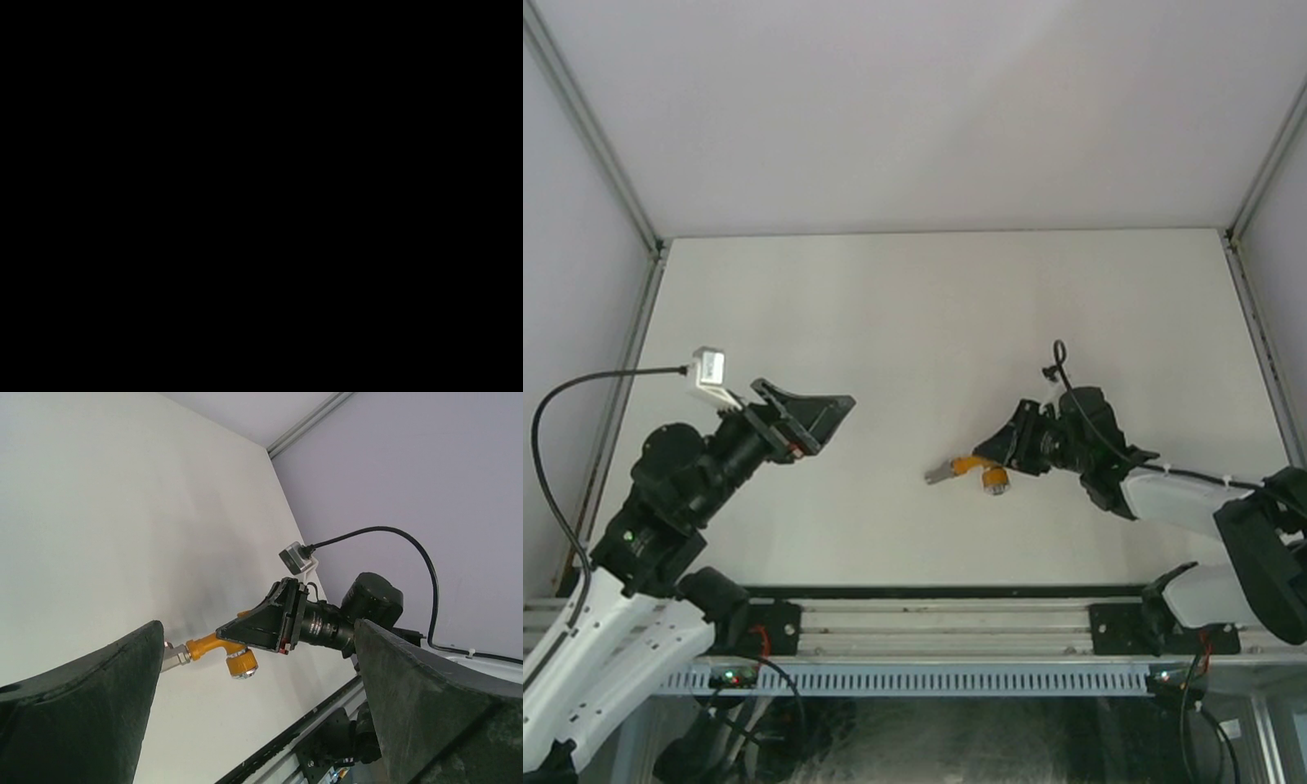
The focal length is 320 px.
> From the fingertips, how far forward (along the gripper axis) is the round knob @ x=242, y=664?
About 10cm
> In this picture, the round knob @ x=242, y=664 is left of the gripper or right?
Left
